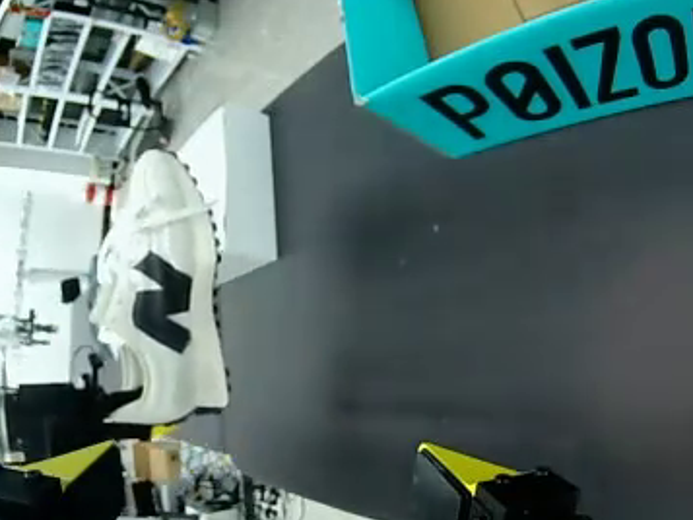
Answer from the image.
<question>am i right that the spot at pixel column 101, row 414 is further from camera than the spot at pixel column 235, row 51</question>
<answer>No.</answer>
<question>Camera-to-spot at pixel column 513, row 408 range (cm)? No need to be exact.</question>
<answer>About 37 centimetres.</answer>
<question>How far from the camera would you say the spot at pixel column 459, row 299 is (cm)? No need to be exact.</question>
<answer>About 43 centimetres.</answer>
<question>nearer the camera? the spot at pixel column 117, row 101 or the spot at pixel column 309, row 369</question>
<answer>The spot at pixel column 309, row 369.</answer>
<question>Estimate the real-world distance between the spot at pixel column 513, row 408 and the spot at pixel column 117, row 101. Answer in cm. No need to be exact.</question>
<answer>About 449 centimetres.</answer>
